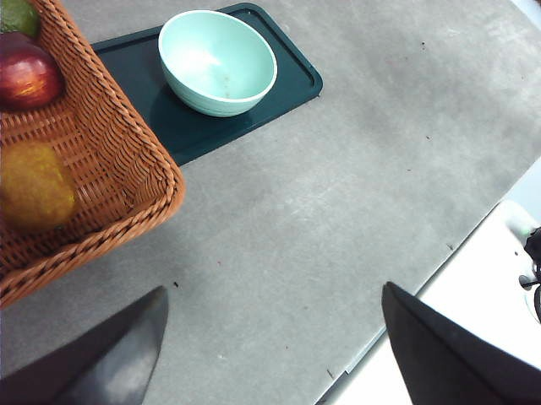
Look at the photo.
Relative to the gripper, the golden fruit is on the left.
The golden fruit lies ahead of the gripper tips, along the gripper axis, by sixteen centimetres.
